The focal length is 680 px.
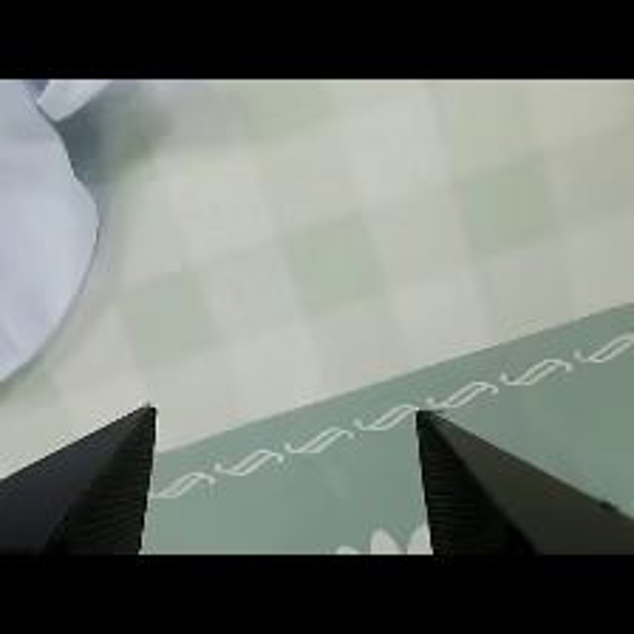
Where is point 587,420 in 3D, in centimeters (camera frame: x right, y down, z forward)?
(13.6, 4.3, 31.6)

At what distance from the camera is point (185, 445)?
12.51 inches

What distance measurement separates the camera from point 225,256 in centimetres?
29.6

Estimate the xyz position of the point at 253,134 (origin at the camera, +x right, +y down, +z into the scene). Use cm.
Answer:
(-1.8, -8.1, 28.4)

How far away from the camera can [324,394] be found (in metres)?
0.312

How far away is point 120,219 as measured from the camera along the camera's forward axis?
0.959 feet

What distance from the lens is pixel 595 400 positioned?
12.36 inches

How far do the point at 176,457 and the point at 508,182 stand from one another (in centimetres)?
19.3

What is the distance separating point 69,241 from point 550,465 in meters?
0.242

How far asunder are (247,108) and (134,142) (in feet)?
0.162

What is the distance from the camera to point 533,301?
302 mm

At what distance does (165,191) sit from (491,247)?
14.2 centimetres

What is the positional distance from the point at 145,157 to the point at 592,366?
8.63 inches

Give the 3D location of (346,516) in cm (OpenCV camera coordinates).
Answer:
(2.5, 9.0, 32.5)

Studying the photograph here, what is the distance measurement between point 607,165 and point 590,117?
0.071 ft

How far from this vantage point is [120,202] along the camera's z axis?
0.291 m

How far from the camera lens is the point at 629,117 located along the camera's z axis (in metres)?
0.283

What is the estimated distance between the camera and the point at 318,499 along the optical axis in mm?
323
